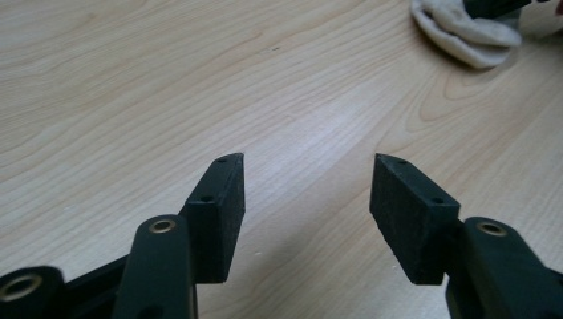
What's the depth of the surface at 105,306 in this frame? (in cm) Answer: 6.1 centimetres
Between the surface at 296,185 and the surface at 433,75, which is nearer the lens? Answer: the surface at 296,185
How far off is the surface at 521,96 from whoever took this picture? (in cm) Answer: 20.1 centimetres
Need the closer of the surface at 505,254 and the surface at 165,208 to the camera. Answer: the surface at 505,254
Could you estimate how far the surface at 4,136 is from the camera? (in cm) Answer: 15.8 centimetres
